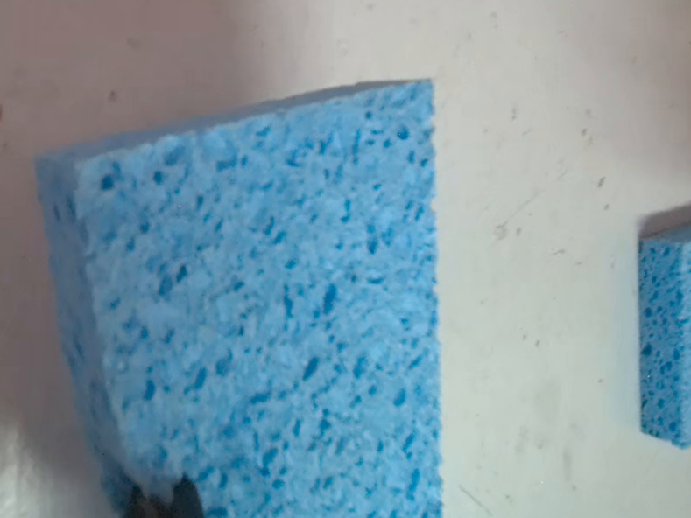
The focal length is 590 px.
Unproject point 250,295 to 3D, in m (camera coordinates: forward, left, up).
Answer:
(0.095, 0.015, -0.005)

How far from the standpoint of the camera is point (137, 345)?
3.14 inches

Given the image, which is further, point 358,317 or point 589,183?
point 589,183

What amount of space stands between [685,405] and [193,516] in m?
0.24

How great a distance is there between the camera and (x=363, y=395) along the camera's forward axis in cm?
12.1

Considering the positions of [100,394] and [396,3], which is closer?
[100,394]

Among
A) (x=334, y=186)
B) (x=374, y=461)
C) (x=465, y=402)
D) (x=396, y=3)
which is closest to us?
(x=334, y=186)

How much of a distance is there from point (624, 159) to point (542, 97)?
0.180 feet

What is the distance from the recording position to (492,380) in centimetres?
22.3

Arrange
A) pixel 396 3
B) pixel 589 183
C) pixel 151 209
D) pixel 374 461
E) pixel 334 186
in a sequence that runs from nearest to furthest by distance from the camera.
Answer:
1. pixel 151 209
2. pixel 334 186
3. pixel 374 461
4. pixel 396 3
5. pixel 589 183

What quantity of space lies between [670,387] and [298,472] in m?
0.21

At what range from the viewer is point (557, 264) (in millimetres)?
238

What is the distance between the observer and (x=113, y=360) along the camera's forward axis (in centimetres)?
7.7

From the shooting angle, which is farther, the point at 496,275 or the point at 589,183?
the point at 589,183

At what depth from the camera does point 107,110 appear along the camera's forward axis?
118 millimetres

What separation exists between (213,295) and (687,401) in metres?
0.24

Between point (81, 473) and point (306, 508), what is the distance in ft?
0.17

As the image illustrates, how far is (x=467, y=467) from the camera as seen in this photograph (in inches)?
8.67

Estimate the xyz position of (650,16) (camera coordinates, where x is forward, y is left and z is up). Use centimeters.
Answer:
(25.5, -10.7, 8.6)

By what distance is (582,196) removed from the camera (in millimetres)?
243

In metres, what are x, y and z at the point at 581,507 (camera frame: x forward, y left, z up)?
(0.269, -0.079, -0.084)

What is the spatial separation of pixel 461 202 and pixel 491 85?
0.117 feet

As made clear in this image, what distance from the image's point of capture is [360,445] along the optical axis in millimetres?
123
